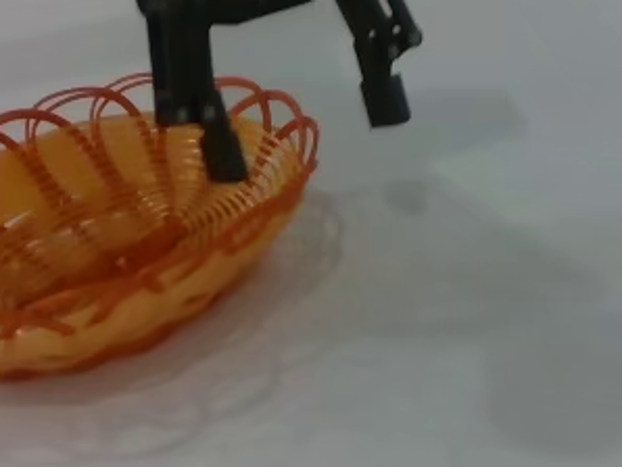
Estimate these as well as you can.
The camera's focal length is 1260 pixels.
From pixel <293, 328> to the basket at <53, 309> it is 3.6 in.
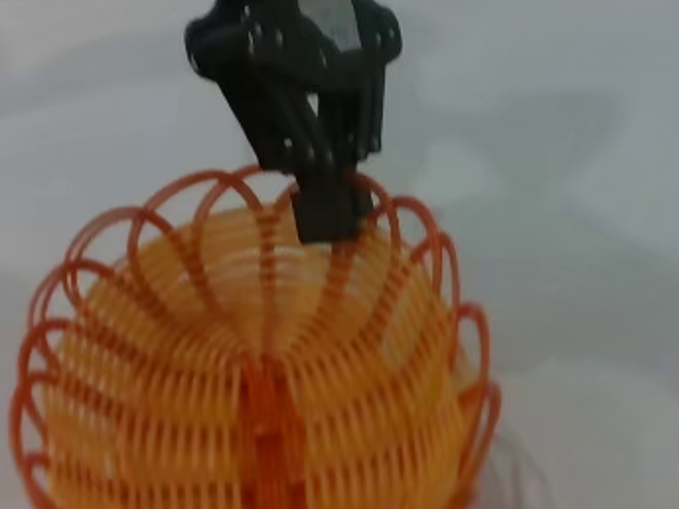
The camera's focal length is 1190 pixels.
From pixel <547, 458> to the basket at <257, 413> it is 3.4 in.
